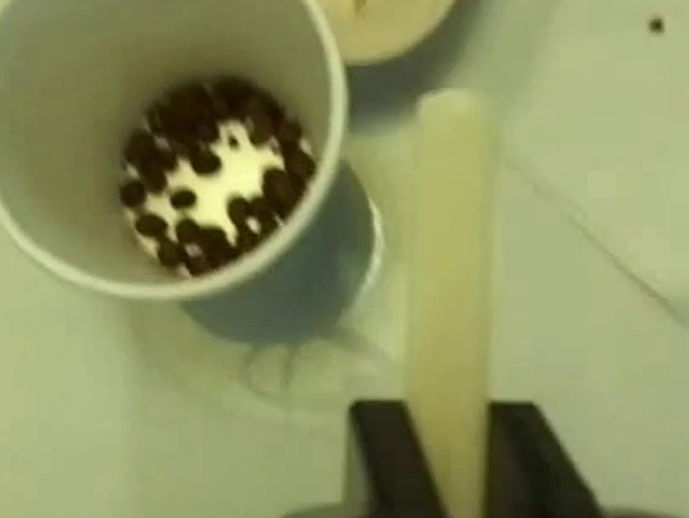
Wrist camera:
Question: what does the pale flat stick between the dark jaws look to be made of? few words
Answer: wood or plastic, hard to tell

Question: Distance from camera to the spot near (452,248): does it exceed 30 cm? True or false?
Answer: False

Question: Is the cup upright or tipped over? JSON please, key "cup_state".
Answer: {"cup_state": "upright"}

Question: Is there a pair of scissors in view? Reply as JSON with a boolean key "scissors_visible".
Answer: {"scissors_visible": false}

